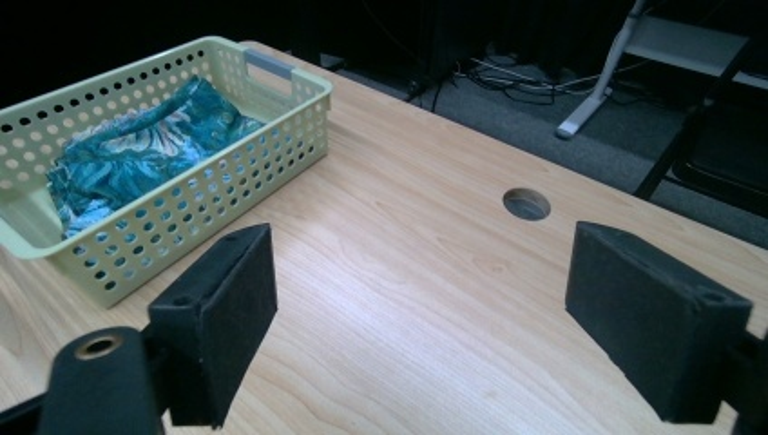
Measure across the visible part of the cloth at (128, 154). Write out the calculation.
Real span ≈ 20.1 cm
Edges: (53, 198), (224, 100)
Apparent span = √((224 - 53)² + (198 - 100)²) = 197 px
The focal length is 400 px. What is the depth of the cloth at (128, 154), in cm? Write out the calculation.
Depth = focal length × real span / apparent span = 400 × 20.1 / 197 = 40.8 cm
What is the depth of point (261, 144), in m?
0.363
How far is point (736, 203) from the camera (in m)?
0.856
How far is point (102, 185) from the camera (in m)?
0.346
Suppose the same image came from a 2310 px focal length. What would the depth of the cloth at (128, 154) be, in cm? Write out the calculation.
Depth = focal length × real span / apparent span = 2310 × 20.1 / 197 = 235.7 cm
